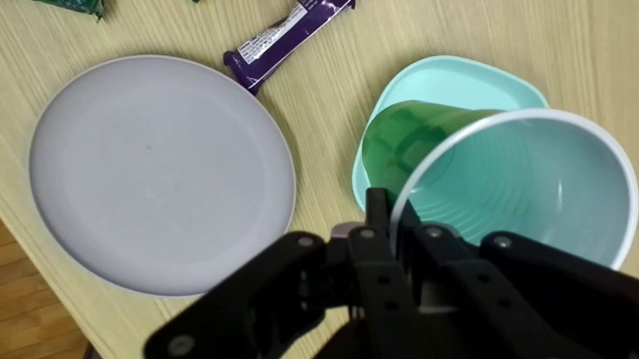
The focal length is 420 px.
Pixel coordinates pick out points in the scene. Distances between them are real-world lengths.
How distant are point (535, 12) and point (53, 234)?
530 mm

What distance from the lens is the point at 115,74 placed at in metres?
0.39

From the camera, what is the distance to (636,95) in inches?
17.49

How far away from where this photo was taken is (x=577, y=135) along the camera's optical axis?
0.479 feet

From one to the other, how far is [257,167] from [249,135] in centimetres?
3.5

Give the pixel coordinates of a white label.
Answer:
(272,32)

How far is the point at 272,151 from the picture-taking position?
425mm

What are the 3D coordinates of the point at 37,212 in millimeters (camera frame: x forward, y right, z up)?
(433, -296, -35)

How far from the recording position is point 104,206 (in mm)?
435

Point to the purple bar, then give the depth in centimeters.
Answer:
(295, 32), 37.3 centimeters

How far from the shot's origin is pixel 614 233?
0.15 meters

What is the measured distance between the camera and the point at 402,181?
0.15m

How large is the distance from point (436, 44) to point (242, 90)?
0.629 feet

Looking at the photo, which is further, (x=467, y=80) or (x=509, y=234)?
(x=467, y=80)

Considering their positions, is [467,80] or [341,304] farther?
[467,80]

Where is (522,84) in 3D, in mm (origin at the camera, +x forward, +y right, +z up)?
(411, 194, 92)

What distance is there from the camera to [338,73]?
0.41m

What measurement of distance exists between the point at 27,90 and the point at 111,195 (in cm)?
12.6

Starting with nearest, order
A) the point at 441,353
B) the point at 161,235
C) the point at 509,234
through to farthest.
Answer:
the point at 441,353 → the point at 509,234 → the point at 161,235
